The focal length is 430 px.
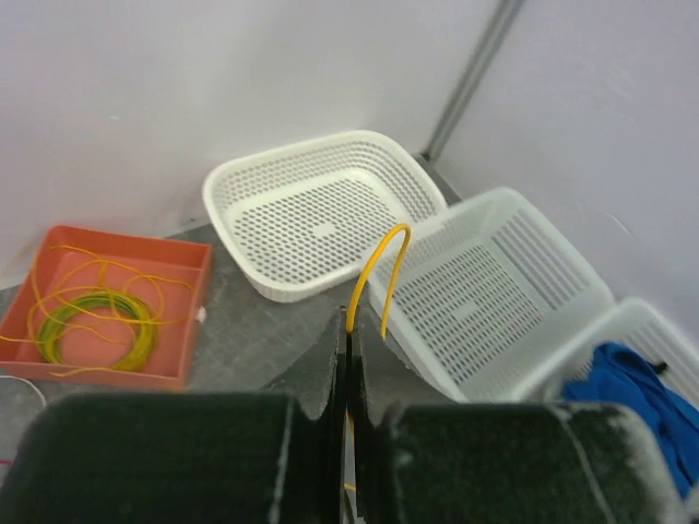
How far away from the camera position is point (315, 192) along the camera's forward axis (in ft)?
2.460

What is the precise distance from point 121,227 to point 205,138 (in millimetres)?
184

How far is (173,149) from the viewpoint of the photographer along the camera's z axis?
0.559 m

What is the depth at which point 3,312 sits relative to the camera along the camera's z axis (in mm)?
519

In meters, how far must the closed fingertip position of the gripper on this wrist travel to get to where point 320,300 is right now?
0.497

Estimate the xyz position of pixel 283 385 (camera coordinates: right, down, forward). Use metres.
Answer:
(-0.014, 0.023, 0.081)

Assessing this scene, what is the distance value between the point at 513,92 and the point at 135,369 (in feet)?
2.355

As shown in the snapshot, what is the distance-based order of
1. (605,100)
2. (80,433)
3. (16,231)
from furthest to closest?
(605,100) → (16,231) → (80,433)

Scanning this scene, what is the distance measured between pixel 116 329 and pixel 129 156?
218 millimetres

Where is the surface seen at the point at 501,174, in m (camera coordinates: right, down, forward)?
(0.277, -0.170, 0.809)

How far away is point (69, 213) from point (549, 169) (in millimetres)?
730

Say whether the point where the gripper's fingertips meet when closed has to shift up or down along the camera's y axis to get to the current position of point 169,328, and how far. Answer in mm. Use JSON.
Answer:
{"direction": "down", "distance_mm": 66}

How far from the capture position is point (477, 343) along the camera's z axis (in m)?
0.663

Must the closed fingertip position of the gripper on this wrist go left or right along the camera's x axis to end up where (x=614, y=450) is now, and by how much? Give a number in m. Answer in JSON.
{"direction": "right", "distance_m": 0.020}

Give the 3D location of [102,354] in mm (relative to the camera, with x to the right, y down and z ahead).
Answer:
(-311, 111, 519)

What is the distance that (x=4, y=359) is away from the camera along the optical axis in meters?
0.460

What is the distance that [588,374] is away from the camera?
570 mm

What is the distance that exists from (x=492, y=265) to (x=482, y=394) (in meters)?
0.241

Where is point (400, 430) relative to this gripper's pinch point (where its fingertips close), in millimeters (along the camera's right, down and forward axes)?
(5, -6, -116)

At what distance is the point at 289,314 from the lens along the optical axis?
0.617m

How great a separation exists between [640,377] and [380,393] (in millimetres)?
598

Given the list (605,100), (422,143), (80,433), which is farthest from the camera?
(422,143)

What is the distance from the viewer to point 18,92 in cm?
40.5

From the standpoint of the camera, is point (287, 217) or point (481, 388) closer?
point (481, 388)

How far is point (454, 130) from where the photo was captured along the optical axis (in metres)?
0.863

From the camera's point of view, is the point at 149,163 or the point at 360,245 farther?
the point at 360,245

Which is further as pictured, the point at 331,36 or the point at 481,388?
the point at 481,388
